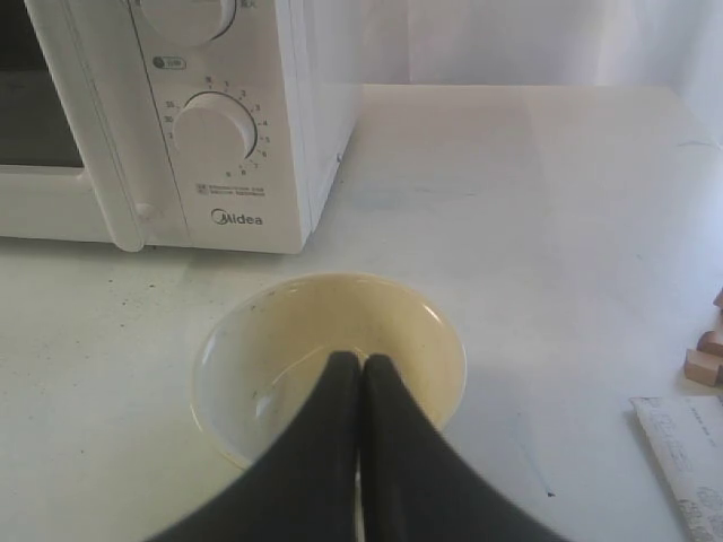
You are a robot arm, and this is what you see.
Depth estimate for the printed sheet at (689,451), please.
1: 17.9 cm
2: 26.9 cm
2
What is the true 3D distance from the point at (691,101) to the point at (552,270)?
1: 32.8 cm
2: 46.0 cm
2
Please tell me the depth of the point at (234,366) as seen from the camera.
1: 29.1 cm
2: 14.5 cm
1
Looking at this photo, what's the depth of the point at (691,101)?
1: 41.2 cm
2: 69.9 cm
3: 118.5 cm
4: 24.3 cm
2
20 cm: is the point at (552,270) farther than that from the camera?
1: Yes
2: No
1
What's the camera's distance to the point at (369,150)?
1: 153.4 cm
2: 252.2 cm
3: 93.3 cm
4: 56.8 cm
4
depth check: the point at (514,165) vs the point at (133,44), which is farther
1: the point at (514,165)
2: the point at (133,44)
1
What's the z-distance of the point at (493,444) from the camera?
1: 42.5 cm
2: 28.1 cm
2
